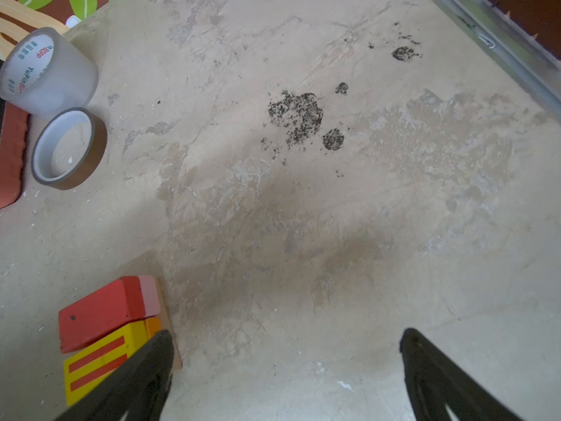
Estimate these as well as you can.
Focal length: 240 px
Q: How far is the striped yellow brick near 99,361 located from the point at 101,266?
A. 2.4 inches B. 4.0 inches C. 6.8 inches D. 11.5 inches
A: B
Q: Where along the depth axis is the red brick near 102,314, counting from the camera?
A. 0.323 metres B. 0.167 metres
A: B
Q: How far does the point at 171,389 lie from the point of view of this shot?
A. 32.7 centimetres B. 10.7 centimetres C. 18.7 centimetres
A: C
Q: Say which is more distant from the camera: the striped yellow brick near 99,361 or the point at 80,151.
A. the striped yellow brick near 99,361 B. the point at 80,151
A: B
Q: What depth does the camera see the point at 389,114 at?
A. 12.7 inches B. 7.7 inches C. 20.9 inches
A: B
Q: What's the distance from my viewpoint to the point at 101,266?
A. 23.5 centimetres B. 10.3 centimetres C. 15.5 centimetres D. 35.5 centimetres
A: A
